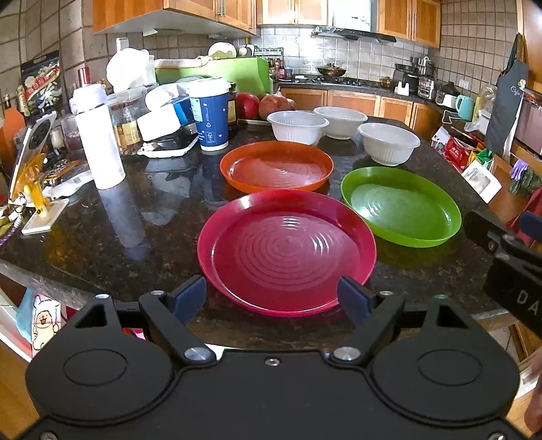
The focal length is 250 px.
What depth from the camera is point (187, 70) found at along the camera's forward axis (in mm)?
719

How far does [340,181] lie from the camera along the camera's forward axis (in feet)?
1.384

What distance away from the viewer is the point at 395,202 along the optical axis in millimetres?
370

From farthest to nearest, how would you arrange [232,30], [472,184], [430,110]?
[430,110]
[232,30]
[472,184]

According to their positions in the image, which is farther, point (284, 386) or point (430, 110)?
point (430, 110)

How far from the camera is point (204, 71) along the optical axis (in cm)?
72.7

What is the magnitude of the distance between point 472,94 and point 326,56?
188.4cm

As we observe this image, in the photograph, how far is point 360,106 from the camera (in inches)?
100.98

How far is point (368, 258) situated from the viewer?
0.854 feet

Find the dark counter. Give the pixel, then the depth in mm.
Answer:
(102, 237), 310 mm

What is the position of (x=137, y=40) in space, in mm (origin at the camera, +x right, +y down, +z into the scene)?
(-716, -944, 924)

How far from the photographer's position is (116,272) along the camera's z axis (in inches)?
10.19

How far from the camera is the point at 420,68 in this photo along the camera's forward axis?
7.947 ft

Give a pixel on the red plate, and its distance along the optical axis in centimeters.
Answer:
(286, 252), 28.8 centimeters

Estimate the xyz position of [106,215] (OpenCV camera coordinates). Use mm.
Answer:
(-276, -9, 352)

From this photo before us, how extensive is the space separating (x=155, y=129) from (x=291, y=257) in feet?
1.412

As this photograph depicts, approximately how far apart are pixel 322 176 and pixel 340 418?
0.405m

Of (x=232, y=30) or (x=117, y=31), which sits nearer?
(x=117, y=31)

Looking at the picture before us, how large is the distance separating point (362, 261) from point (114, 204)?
398 mm
